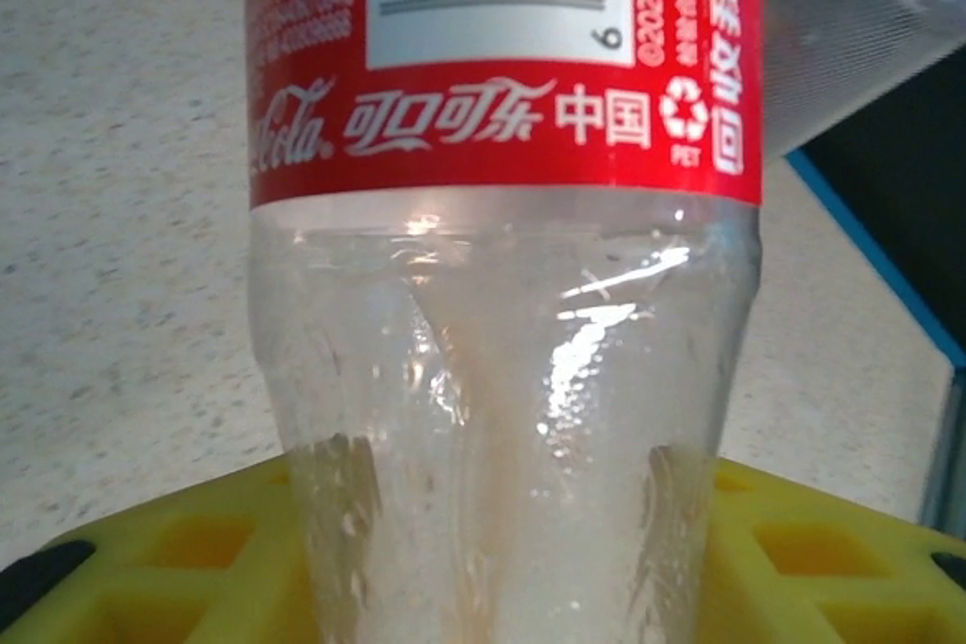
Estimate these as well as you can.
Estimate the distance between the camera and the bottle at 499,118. roughly 4.9 centimetres
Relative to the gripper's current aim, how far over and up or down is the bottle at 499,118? left 0.1 centimetres; up 5.9 centimetres
